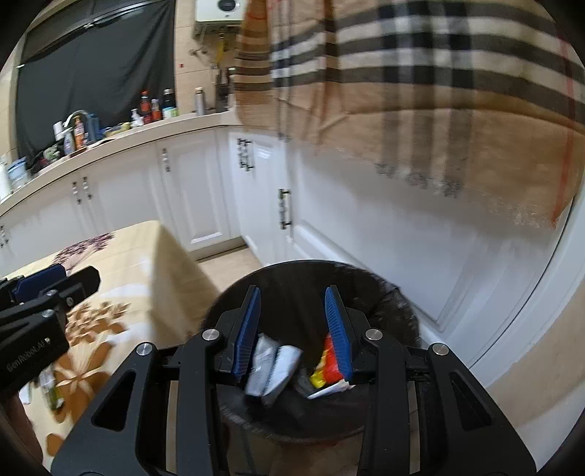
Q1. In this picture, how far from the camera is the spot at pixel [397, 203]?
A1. 30.0 cm

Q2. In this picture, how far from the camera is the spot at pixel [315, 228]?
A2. 53.5 cm

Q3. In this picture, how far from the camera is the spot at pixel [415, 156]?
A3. 20.1 cm

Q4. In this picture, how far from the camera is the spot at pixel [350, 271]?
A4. 34.5 cm

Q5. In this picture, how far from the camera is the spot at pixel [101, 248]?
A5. 27.6 cm

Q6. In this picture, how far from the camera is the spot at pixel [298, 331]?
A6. 35.8 cm

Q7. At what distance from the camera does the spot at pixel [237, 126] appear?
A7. 82.7 cm

